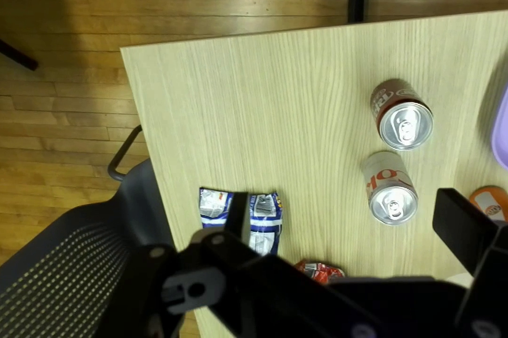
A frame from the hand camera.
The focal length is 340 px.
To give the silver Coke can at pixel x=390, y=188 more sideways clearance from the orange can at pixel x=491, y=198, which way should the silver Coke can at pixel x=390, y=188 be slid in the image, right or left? Left
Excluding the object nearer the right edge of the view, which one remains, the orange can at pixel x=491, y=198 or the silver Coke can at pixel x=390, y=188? The silver Coke can
